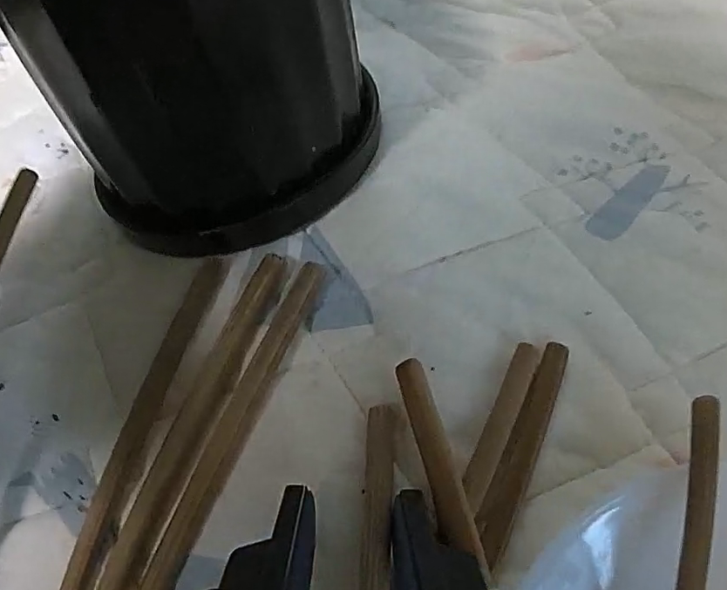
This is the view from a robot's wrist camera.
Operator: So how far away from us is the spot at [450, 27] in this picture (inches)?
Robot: 8.9 inches
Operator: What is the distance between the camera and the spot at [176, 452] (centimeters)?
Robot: 13.7 centimeters
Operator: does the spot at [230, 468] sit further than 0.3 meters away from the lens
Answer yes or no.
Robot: no
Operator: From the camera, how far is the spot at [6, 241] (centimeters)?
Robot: 12.7 centimeters
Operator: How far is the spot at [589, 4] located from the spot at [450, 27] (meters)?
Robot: 0.066 meters
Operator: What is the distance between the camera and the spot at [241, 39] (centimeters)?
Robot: 12.1 centimeters
